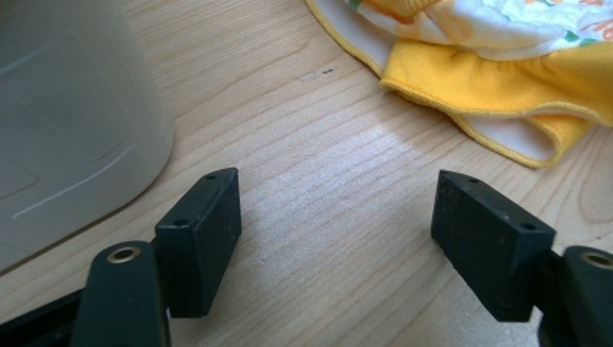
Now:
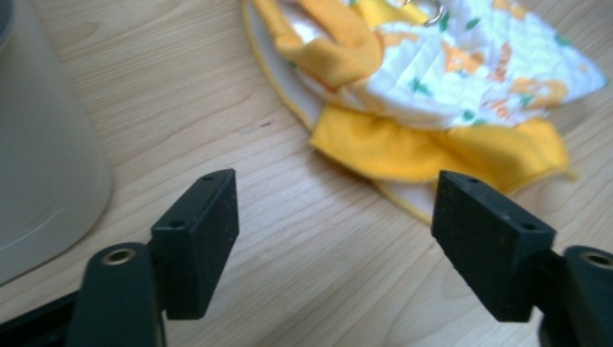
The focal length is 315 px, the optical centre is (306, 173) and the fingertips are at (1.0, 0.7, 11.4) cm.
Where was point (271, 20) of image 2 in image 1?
out of view
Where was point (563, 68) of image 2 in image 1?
out of view
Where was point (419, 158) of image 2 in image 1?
[510, 92]
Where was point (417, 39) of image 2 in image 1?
out of view
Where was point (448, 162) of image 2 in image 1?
[546, 95]
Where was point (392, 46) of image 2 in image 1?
out of view
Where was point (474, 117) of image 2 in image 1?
[580, 38]
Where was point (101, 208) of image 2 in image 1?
[165, 160]
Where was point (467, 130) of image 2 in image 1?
[575, 50]
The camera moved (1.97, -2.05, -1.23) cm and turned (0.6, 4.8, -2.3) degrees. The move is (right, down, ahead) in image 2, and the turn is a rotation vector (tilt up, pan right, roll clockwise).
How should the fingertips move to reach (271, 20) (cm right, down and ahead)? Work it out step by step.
In image 1: out of view, so can't triangulate
Depth ≈ 15.6 cm
Right of the camera = (x - centre x) × depth / focal length = (271 - 306) × 15.6 / 315 = -1.7 cm
Down from the camera = (y - centre y) × depth / focal length = (20 - 173) × 15.6 / 315 = -7.6 cm
Offset = (right, down, depth) - fingertips = (-1.7, -7.6, 15.6) - (1.0, 0.7, 11.4) = (-2.7, -8.3, 4.2) cm
If I closed now, would that point be between the fingertips? no
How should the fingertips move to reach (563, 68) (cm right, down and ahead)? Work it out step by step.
In image 1: out of view, so can't triangulate
Depth ≈ 16.3 cm
Right of the camera = (x - centre x) × depth / focal length = (563 - 306) × 16.3 / 315 = 13.3 cm
Down from the camera = (y - centre y) × depth / focal length = (68 - 173) × 16.3 / 315 = -5.4 cm
Offset = (right, down, depth) - fingertips = (13.3, -5.4, 16.3) - (1.0, 0.7, 11.4) = (12.3, -6.1, 4.9) cm
If I closed now, would that point be between the fingertips? no
